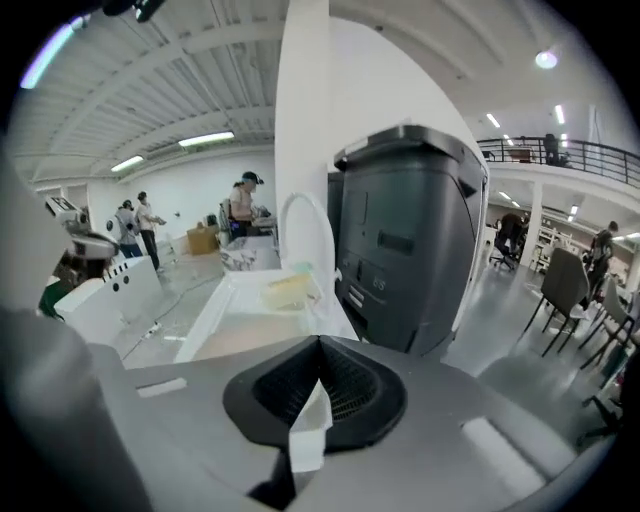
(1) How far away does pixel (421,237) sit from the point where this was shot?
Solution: about 37.1 cm
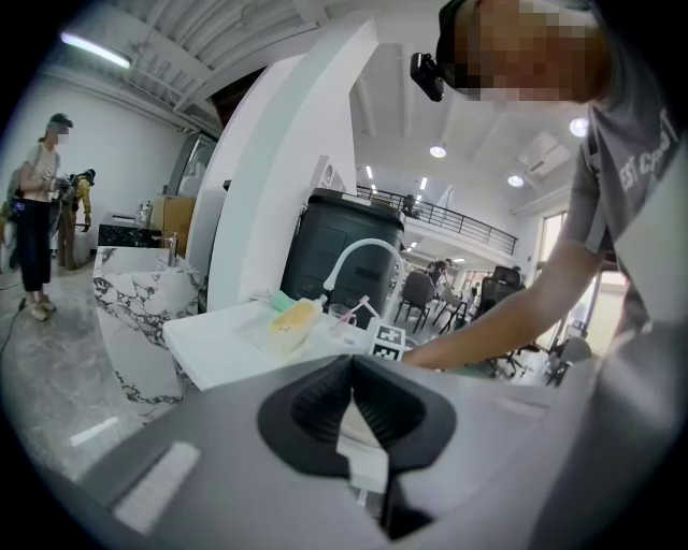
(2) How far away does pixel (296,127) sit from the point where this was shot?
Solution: about 45.6 cm
